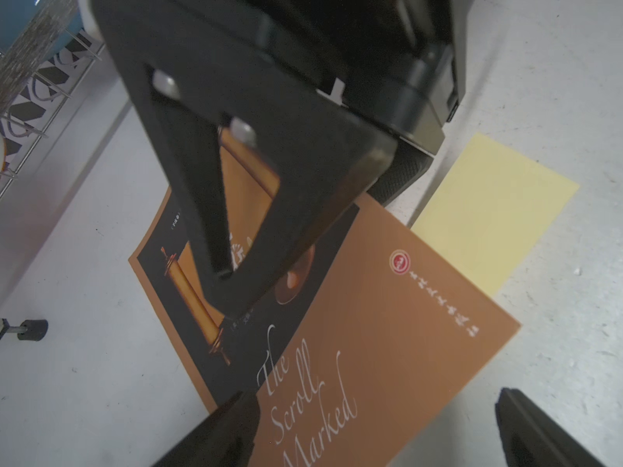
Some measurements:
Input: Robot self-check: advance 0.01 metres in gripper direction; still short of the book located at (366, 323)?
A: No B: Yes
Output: B
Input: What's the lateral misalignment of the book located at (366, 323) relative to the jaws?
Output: Right by 0.008 metres.
